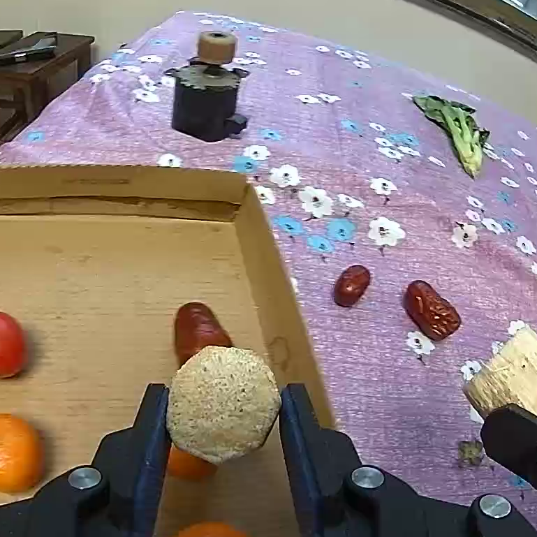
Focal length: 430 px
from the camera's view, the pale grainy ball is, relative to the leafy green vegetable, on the left.
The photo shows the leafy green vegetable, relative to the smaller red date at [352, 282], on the right.
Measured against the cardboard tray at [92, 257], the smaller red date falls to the right in the image.
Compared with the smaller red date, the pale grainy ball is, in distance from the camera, closer.
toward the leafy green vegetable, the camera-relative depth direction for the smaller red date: farther
